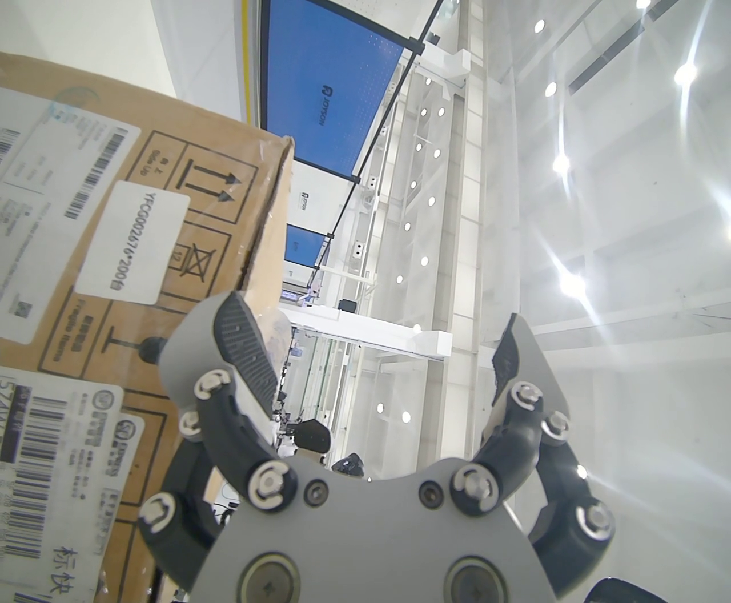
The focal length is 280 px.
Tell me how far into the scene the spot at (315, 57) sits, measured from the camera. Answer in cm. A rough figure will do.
191 cm
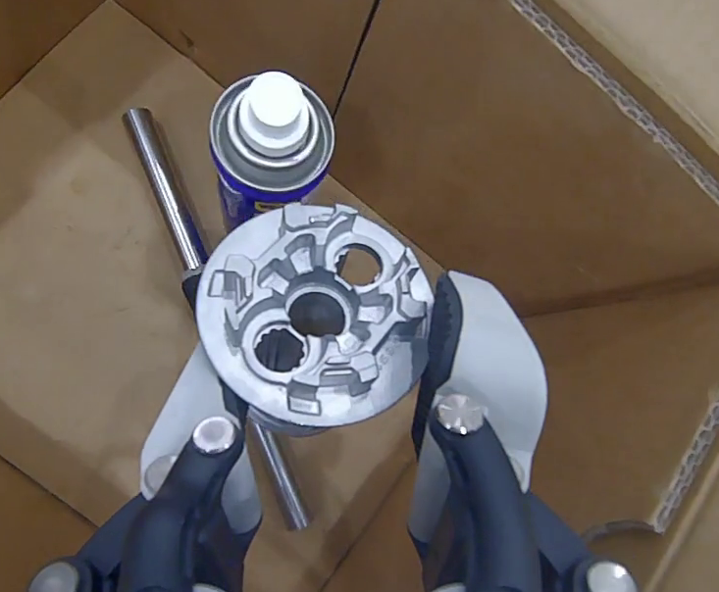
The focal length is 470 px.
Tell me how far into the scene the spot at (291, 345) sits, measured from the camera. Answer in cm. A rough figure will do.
11 cm
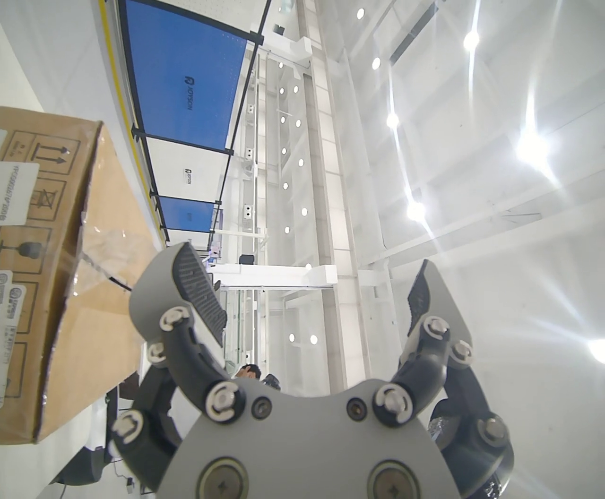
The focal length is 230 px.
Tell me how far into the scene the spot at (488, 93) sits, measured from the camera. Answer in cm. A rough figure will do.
343 cm
